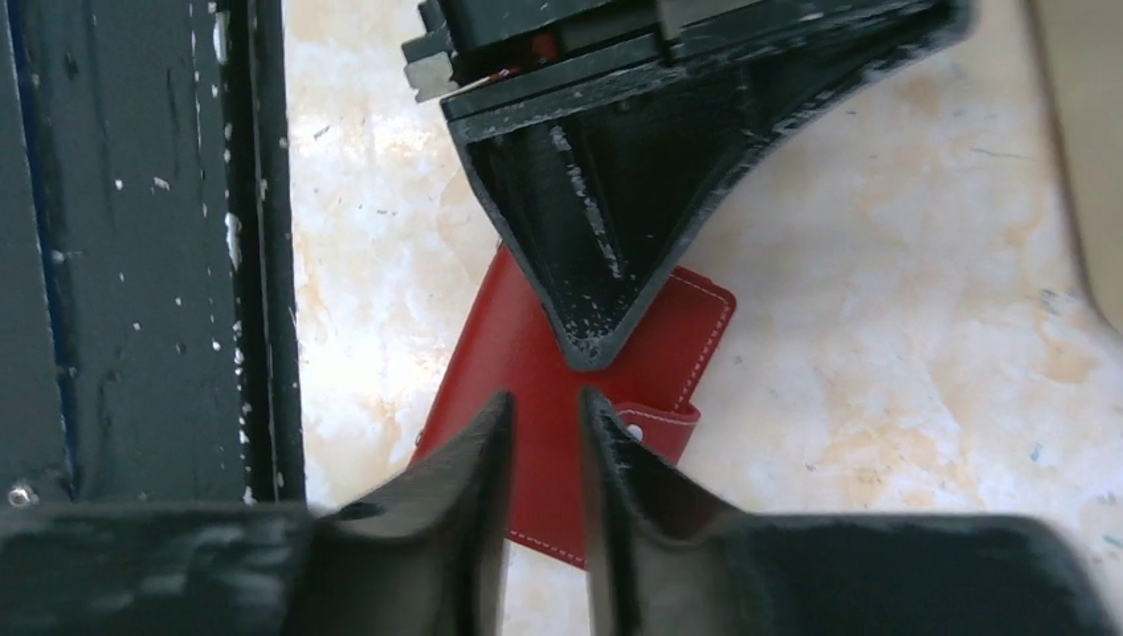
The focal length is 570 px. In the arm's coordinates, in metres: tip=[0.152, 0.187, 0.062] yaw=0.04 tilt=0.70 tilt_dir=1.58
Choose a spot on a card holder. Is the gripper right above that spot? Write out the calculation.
Card holder: at (509, 357)
Where the gripper would land: (545, 354)
Offset right in the image ≈ -0.011 m
Offset up in the image ≈ 0.004 m
Image right, in the arm's axes = (cos(yaw), sin(yaw)) = (cos(0.04), sin(0.04)) = (0.999, 0.040)
Image up, in the arm's axes = (-sin(yaw), cos(yaw)) = (-0.040, 0.999)
Move = offset right · image right + offset up · image up = -0.011 · (0.999, 0.040) + 0.004 · (-0.040, 0.999) = (-0.011, 0.004) m
New position = tip + move = (0.152, 0.187) + (-0.011, 0.004) = (0.141, 0.191) m
Length of the move = √((-0.011)² + 0.004²) = 0.012 m
Lined up (within 0.02 m)? 0.012 < 0.02, so yes
